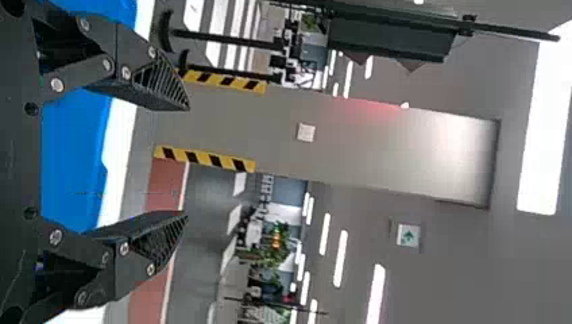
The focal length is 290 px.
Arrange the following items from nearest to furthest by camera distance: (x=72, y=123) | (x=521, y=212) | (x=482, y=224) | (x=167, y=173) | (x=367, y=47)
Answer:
1. (x=72, y=123)
2. (x=367, y=47)
3. (x=521, y=212)
4. (x=482, y=224)
5. (x=167, y=173)

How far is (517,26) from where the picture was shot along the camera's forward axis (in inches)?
91.48

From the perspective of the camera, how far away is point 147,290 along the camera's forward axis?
105.58 inches

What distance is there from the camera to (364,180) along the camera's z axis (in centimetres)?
228.4

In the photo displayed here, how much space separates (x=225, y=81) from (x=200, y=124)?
0.399m

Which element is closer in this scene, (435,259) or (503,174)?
(503,174)

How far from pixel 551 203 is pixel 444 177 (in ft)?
2.151

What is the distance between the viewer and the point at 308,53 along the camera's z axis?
9885 mm

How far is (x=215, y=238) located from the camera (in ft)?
17.893

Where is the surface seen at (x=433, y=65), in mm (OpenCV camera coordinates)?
(1835, -1191, 3611)

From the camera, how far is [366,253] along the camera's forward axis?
5077mm

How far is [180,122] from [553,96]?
8.516 ft

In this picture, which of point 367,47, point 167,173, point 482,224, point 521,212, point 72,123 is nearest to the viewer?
point 72,123

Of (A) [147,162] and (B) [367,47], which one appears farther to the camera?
(A) [147,162]

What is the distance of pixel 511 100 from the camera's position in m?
2.237

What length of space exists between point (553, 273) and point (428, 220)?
1504 mm

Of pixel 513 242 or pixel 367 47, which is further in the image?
pixel 513 242

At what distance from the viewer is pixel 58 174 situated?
0.979ft

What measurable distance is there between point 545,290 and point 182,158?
257.0 centimetres

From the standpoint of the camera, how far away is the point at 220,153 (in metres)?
2.282

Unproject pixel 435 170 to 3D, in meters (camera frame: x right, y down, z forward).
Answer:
(1.174, 0.078, 2.295)

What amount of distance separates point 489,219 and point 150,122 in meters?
2.724

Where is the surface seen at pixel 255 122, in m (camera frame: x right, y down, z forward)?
(-0.242, -0.305, 2.300)
